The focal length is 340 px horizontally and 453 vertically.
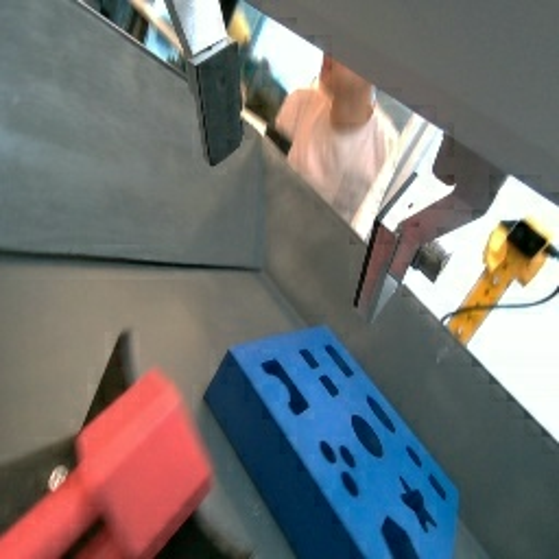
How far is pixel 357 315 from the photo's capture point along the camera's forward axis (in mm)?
570

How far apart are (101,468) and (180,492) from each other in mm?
35

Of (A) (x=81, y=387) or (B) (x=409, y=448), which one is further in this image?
(B) (x=409, y=448)

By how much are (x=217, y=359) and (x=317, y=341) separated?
0.138m

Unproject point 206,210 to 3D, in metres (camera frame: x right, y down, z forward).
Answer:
(-0.101, -0.078, 0.515)

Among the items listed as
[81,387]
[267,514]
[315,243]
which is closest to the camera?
[81,387]

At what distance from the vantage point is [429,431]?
0.511 metres

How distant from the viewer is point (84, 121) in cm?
35.6

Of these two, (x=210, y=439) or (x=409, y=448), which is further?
(x=409, y=448)

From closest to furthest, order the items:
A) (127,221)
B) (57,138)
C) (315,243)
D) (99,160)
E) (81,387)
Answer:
(81,387) < (57,138) < (99,160) < (127,221) < (315,243)

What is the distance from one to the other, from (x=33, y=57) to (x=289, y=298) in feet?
1.424

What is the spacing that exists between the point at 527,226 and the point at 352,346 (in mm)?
296

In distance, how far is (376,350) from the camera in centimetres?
55.2

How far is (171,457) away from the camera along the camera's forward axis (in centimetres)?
15.0

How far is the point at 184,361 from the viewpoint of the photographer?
1.136 feet

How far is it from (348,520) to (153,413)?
182mm

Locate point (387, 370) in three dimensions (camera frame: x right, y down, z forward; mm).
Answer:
(183, 109, 543)

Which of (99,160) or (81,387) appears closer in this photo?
(81,387)

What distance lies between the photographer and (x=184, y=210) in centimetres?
47.3

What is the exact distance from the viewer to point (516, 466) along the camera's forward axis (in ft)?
1.523

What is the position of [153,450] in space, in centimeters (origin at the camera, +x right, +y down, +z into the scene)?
(-5.1, 5.5, 14.6)

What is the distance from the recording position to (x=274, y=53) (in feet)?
9.516

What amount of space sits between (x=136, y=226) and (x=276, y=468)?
26.1cm
